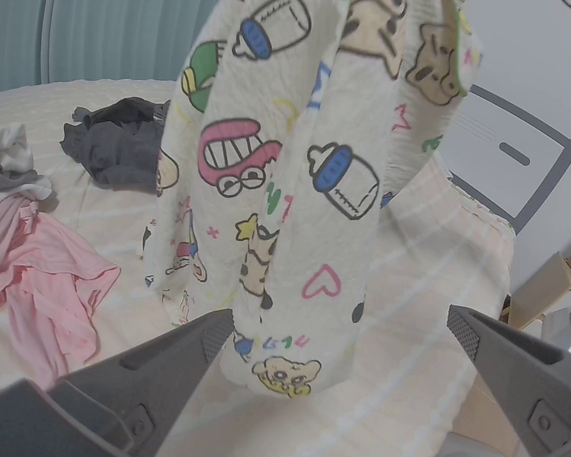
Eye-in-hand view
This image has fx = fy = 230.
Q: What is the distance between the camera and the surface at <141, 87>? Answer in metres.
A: Around 0.767 m.
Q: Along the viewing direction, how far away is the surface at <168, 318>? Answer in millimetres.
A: That's 249 mm.
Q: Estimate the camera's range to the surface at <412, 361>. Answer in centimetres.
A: It's about 25.5 cm away.
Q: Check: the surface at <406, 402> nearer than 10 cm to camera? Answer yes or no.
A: no
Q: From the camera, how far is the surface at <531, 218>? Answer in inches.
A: That's 24.2 in.
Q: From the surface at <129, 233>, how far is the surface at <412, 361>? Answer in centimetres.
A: 43.2 cm or so.
